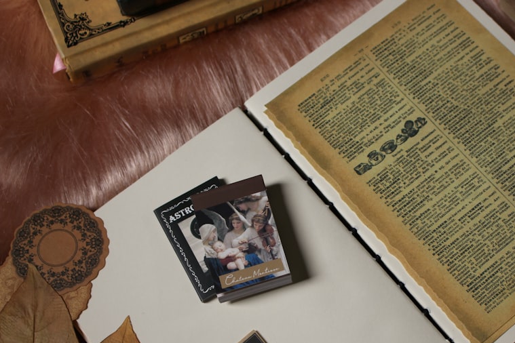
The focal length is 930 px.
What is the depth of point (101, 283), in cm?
44.4
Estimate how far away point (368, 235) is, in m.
0.446
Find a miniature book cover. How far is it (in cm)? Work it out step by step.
Position in the image: (241, 239)
Edge pixels: (226, 185), (254, 292)
Apparent span = sqrt((254 - 226)^2 + (292 - 185)^2) = 111 px
Real span: about 5.2 cm
Distance from the camera = focal length * real span / apparent span = 930 * 5.2 / 111 = 43.6 cm
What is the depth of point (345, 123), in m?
0.463
